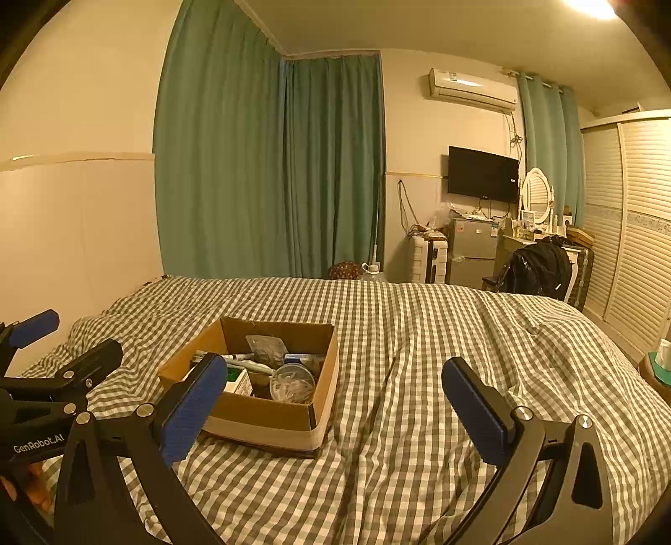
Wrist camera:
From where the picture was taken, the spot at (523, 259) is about 114.8 centimetres away.
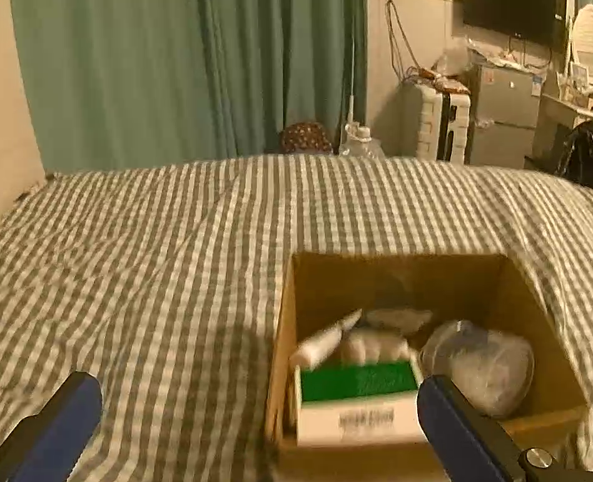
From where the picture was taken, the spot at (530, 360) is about 25.6 centimetres away.
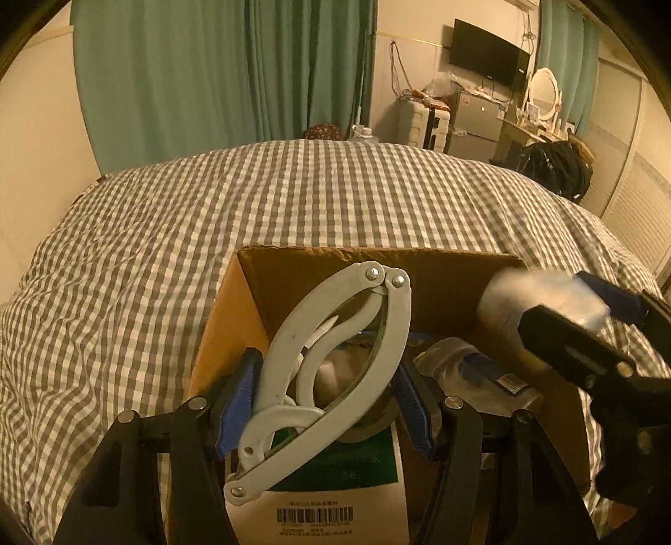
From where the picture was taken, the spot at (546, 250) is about 28.8 centimetres away.
